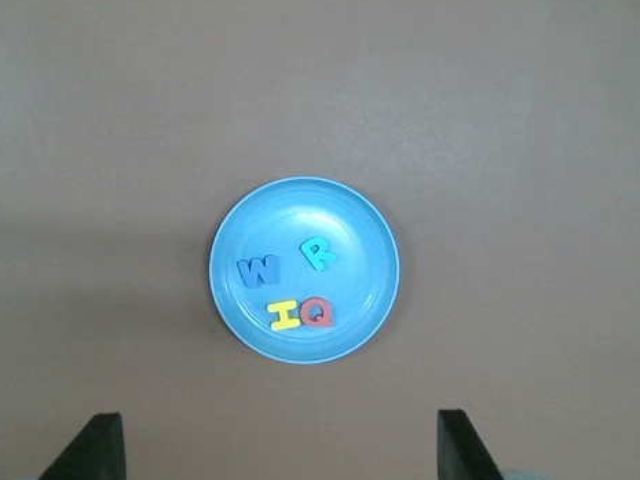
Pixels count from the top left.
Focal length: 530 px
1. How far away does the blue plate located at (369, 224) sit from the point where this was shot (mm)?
I'd estimate 567mm.
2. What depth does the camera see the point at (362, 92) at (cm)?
Roughly 56.1cm.
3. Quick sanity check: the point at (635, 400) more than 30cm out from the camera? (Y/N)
Y
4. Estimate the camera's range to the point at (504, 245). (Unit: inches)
I'd estimate 23.0in.
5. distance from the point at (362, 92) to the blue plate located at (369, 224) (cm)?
It comes to 14.0cm.
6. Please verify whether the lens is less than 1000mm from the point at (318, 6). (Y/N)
Y
